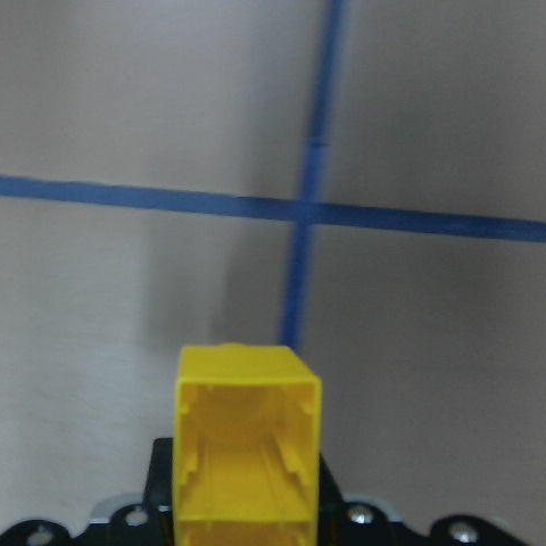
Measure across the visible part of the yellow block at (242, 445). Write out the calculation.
Real size ≈ 4.2 cm
Edge pixels: (173, 443), (318, 448)
Size in the image = √((318 - 173)² + (448 - 443)²) = 145 px
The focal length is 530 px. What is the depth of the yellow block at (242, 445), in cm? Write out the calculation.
Depth = focal length · real size / size in the image = 530 · 4.2 / 145 = 15.4 cm
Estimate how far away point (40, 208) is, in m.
0.256
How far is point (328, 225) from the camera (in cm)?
25.5
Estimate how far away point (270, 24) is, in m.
0.254
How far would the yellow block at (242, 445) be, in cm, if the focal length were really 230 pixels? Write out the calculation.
Depth = focal length · real size / size in the image = 230 · 4.2 / 145 = 6.7 cm
